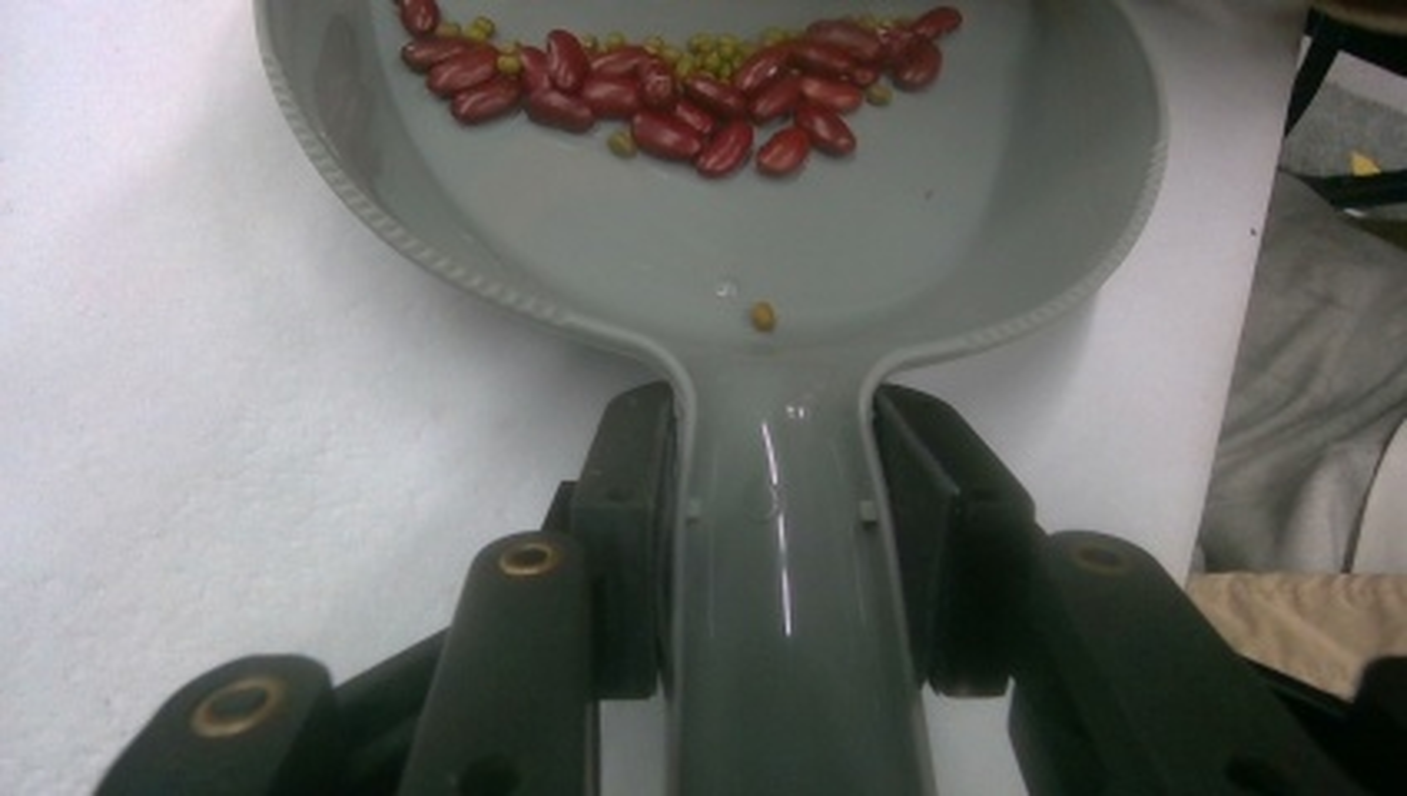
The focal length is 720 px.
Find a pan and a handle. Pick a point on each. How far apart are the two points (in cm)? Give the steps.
Pan: pixel (920, 247), depth ≈ 15.4 cm
Handle: pixel (794, 691), depth ≈ 7.3 cm
Gap across the image ≈ 7.2 cm
Depth gap = 15.4 − 7.3 = 8.1 cm
Straight-line distance = √(gap across the image² + depth gap²) = √(7.2² + 8.1²) = 10.8 cm
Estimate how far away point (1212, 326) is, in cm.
16.3
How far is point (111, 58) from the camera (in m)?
0.15
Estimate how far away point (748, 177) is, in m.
0.16
